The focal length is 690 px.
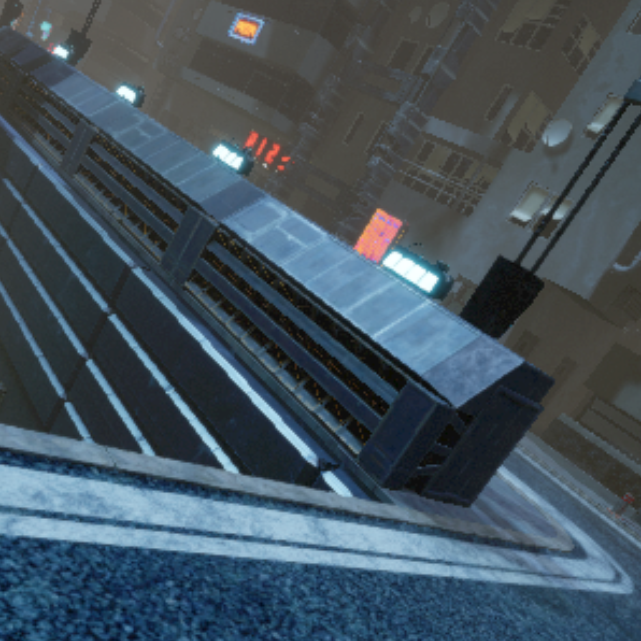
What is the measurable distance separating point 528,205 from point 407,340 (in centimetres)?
1548

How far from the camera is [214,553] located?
4.31 m

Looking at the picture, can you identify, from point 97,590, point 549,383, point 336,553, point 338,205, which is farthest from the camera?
point 338,205

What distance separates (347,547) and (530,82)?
2363 centimetres

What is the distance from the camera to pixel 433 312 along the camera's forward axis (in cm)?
873

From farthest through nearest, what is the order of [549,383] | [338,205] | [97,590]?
[338,205]
[549,383]
[97,590]

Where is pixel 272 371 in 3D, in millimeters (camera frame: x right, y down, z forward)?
(-689, 749, 9492)

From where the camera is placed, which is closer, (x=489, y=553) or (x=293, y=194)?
(x=489, y=553)

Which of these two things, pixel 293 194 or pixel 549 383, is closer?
pixel 549 383

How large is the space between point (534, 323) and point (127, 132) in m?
13.4

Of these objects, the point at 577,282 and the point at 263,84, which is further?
the point at 263,84

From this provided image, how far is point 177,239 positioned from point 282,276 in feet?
9.41

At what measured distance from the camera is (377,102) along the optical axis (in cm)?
2856

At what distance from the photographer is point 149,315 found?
1125 cm

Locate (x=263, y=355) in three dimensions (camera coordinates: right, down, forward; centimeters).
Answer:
(-83, 56, 976)

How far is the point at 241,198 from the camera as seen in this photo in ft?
40.5

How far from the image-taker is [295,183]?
27.3m

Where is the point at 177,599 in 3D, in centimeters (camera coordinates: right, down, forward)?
(-81, 158, 364)

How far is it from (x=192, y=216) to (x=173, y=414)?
372 centimetres

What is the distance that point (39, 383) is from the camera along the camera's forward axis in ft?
43.5

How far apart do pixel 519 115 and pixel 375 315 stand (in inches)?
784

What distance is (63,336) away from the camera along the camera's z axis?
13.1 m

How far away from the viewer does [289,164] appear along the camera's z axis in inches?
1088
